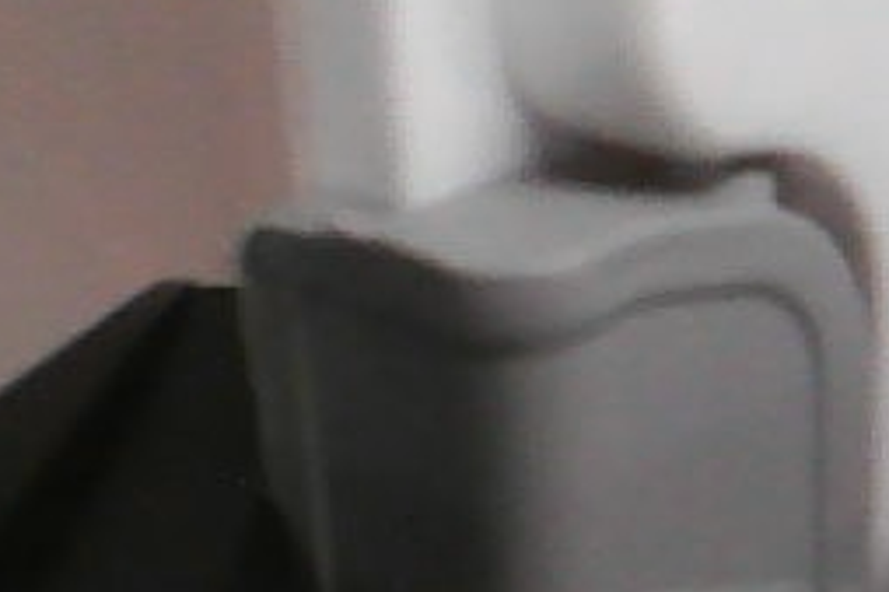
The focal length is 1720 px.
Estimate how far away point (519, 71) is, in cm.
9.1
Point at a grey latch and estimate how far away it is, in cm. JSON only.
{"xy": [565, 411], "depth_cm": 8.4}
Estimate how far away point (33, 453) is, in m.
0.089
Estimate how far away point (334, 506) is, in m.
0.091
